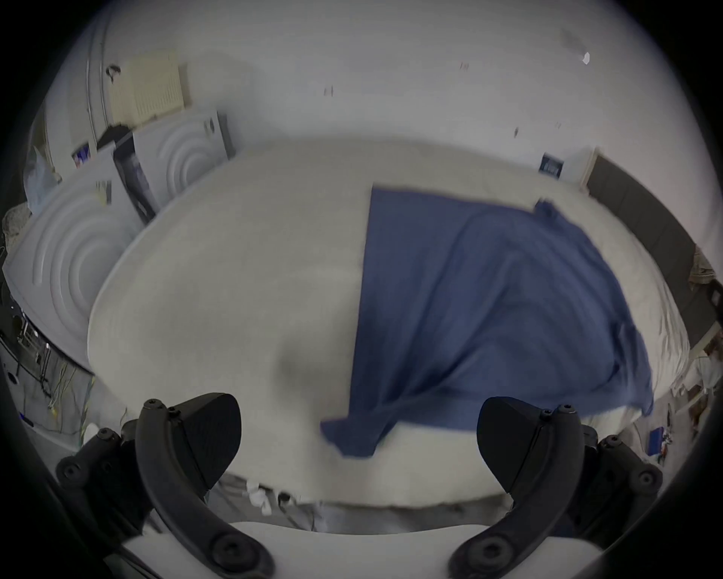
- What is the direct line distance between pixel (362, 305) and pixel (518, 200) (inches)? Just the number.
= 21.8
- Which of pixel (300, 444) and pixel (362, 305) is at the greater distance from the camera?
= pixel (362, 305)
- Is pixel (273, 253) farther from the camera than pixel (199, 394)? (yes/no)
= yes
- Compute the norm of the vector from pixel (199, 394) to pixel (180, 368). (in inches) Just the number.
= 2.0
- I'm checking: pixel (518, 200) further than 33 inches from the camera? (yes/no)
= no
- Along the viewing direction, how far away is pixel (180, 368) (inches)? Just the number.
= 7.5
